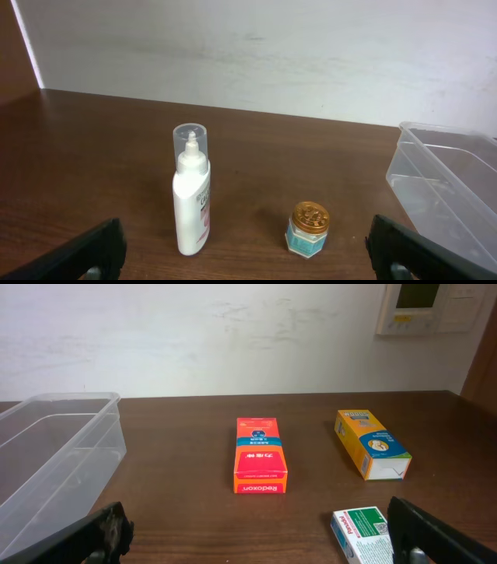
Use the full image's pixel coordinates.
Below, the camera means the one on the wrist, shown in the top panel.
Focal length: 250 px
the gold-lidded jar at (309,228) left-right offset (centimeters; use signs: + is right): +6.2
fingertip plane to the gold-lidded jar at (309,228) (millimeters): 123
